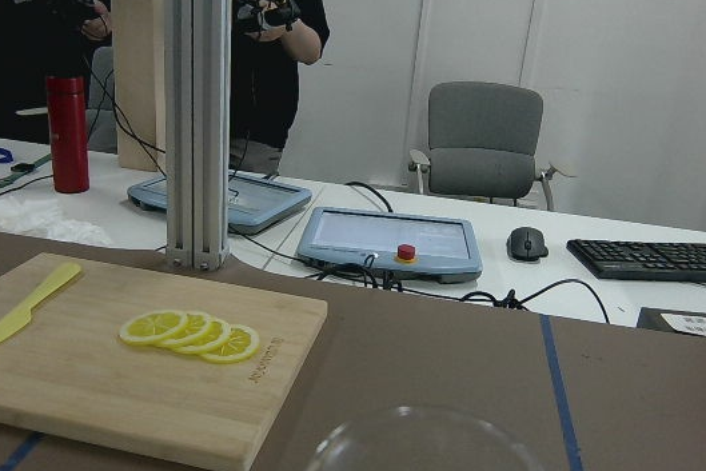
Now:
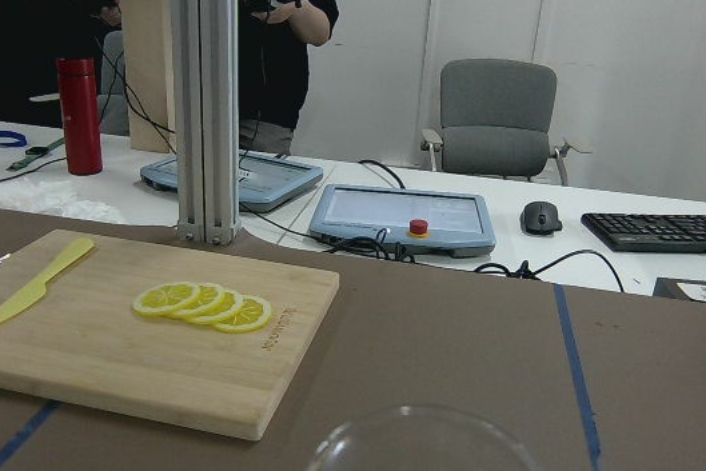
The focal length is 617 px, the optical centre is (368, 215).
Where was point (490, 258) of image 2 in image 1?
[477, 284]
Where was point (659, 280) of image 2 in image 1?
[644, 311]
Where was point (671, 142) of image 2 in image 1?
[655, 166]
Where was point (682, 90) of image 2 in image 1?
[666, 116]
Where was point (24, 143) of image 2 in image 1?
[10, 159]
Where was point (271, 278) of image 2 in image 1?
[259, 306]
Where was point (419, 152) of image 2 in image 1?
[407, 173]
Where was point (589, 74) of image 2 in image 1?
[575, 98]
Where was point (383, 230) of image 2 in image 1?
[371, 255]
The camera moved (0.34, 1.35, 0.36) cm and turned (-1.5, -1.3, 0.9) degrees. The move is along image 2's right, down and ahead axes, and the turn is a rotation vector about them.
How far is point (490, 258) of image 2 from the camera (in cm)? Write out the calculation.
Match in image 1: (477, 284)
Lens distortion: small
Without the rotation = (477, 284) rotated by (1.5, 1.3, -0.9) degrees = (492, 266)
Parallax in y = 266 - 258 = 8 px, too small to triangulate
Depth by eye: about 97.6 cm
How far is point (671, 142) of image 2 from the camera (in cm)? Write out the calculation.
Match in image 1: (655, 166)
Lens distortion: small
Without the rotation = (655, 166) rotated by (1.5, 1.3, -0.9) degrees = (672, 144)
Parallax in y = 144 - 142 = 2 px, too small to triangulate
Depth by eye: about 248.3 cm
